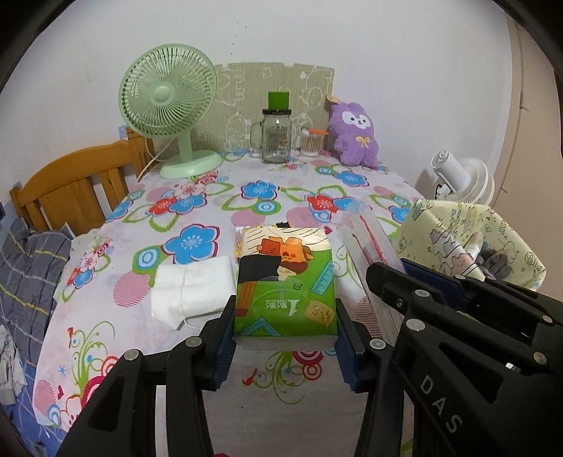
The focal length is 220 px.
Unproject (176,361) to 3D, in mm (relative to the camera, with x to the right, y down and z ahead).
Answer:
(-39, 41, 63)

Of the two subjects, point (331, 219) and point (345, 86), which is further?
point (345, 86)

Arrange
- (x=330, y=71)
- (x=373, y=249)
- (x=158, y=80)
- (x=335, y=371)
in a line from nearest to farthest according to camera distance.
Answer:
(x=373, y=249) → (x=335, y=371) → (x=158, y=80) → (x=330, y=71)

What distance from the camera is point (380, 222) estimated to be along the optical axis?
1.098 feet

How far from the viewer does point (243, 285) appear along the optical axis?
107 mm

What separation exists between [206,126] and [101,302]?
0.551 metres

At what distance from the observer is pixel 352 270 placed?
0.827 ft

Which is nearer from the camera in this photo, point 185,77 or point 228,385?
point 228,385

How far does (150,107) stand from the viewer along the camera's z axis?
0.296 meters

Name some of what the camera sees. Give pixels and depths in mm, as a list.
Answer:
- flowered tablecloth (197, 211): 344 mm
- white cloth (192, 288): 193 mm
- green tissue pack (285, 281): 109 mm

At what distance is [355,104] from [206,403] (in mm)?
748

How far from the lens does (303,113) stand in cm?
56.6

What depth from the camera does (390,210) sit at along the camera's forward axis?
0.366m

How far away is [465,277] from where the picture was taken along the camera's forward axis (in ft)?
0.306

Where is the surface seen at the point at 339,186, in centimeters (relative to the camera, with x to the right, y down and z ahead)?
(11.6, -12.4, 43.0)

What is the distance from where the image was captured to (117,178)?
0.538 metres

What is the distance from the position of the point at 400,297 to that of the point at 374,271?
0.093ft

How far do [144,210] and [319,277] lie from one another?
1.241 feet
